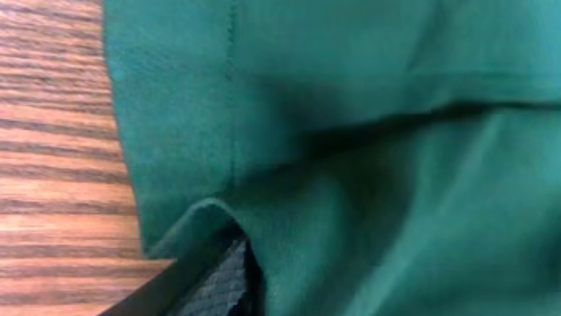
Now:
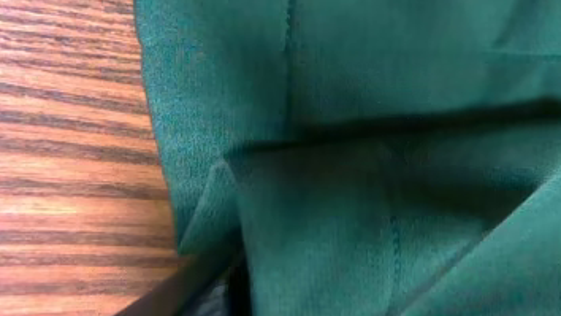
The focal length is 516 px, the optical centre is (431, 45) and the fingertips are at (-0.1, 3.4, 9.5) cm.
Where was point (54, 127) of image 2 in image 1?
[38, 154]
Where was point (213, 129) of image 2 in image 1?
[172, 148]
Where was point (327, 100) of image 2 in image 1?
[265, 120]
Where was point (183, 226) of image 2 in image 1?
[154, 237]
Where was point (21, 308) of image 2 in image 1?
out of view
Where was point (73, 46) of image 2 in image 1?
[54, 85]
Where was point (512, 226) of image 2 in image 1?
[442, 226]
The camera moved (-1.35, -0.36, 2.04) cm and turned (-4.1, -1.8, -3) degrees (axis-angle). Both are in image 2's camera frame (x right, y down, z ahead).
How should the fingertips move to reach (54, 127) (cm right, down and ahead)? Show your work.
Match in image 1: (38, 154)
Lens distortion: small
Corrected for the turn = (38, 154) rotated by (4.1, 1.8, 3) degrees = (63, 94)
Parallax in y = 94 - 127 = -33 px
Pixels from centre = 94 - 45 = 49 px
Depth = (focal length * move down - pixels from centre * move ahead) / parallax = (516 * (-0.36) - 49 * 2.04) / (-33) = (-185.76 - 99.96) / (-33) = -285.72 / (-33) = 8.7 cm
Right of the camera = (x - centre x) * depth / focal length = (54 - 431) * 8.7 / 516 = -6.4 cm
Down from the camera = (y - centre y) * depth / focal length = (127 - 45) * 8.7 / 516 = 1.4 cm
From the fingertips = (right, down, depth) - fingertips = (-6.4, 1.4, 8.7) - (-0.1, 3.4, 9.5) = (-6.3, -2.0, -0.8) cm
Would the fingertips close on that exact spot? no
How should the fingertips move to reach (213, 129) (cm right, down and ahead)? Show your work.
Match in image 1: (172, 148)
Lens distortion: small
Corrected for the turn = (172, 148) rotated by (4.1, 1.8, 3) degrees = (191, 96)
Parallax in y = 96 - 129 = -33 px
Pixels from centre = 96 - 45 = 51 px
Depth = (focal length * move down - pixels from centre * move ahead) / parallax = (516 * (-0.36) - 51 * 2.04) / (-33) = (-185.76 - 104.04) / (-33) = -289.8 / (-33) = 8.8 cm
Right of the camera = (x - centre x) * depth / focal length = (213 - 431) * 8.8 / 516 = -3.7 cm
Down from the camera = (y - centre y) * depth / focal length = (129 - 45) * 8.8 / 516 = 1.4 cm
From the fingertips = (right, down, depth) - fingertips = (-3.7, 1.4, 8.8) - (-0.1, 3.4, 9.5) = (-3.6, -2.0, -0.7) cm
Would the fingertips close on that exact spot? no
